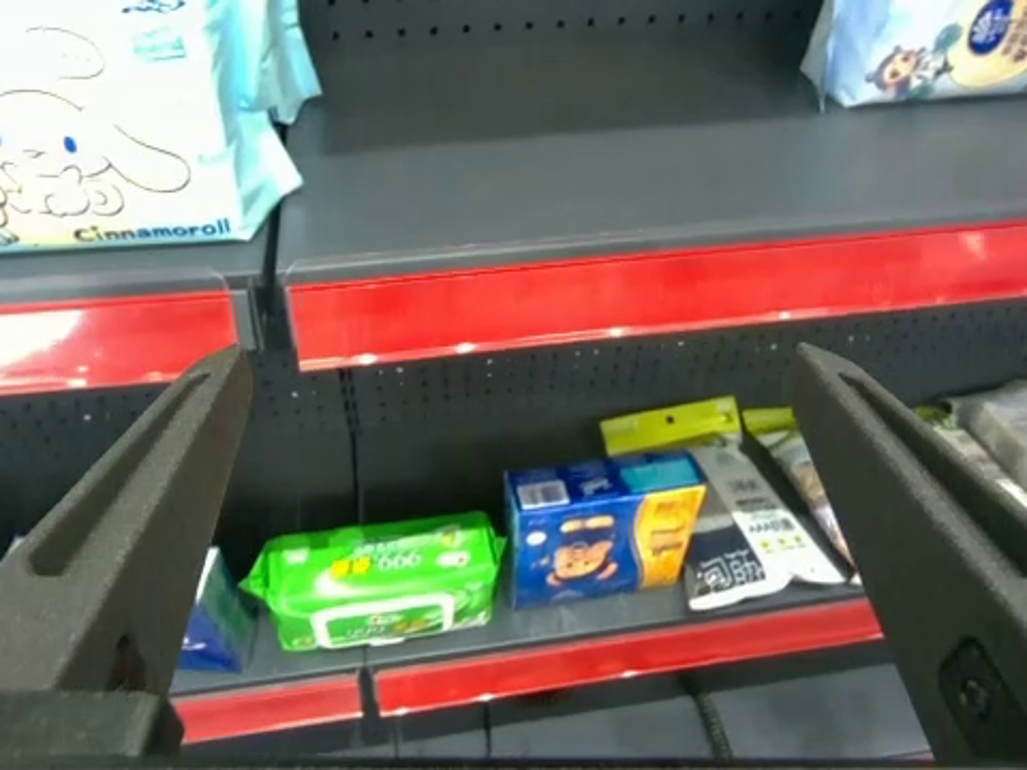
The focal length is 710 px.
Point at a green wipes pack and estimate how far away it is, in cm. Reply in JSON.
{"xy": [377, 584], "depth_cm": 56.6}
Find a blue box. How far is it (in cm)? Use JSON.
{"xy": [606, 512], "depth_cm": 57.2}
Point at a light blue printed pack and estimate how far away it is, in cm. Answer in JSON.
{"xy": [46, 131], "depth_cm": 30.0}
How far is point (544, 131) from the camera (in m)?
0.44
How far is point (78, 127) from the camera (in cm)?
30.0
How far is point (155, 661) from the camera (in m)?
0.09
